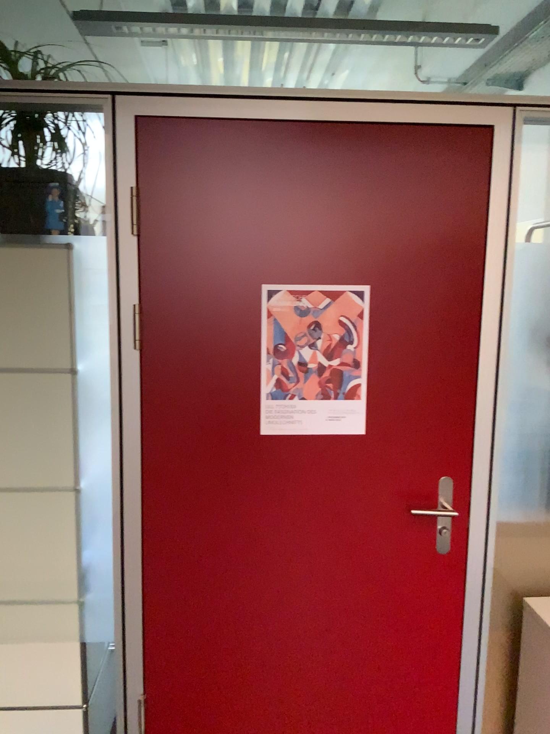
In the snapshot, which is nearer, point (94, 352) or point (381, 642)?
point (94, 352)

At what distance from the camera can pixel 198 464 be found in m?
1.70

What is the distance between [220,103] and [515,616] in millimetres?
1758

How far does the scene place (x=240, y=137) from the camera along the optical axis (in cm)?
159

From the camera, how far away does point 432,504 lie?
177 cm

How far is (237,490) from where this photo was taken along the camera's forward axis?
1719mm

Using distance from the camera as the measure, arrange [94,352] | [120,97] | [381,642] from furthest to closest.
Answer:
[381,642] → [94,352] → [120,97]

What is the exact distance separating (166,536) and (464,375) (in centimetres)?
96

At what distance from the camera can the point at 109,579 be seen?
5.99 feet

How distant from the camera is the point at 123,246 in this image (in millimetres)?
1614

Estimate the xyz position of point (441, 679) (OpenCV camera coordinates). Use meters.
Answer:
(0.51, 0.97, 1.84)

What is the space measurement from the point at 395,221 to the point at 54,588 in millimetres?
1462

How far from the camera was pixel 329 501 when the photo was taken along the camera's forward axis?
174 cm

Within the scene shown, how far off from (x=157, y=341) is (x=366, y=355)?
0.58 metres

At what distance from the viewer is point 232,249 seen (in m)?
1.63

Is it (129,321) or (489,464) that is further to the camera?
(489,464)

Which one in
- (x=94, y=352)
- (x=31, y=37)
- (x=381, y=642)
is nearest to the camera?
(x=94, y=352)

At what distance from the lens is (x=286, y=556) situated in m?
1.76

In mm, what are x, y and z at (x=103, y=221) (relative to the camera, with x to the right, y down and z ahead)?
(-455, -368, 1624)

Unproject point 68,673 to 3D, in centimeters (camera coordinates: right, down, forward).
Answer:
(-63, 97, 188)

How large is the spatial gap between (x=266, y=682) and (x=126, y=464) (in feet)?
2.54

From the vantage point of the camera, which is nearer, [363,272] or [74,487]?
[363,272]

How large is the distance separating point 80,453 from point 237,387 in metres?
0.51
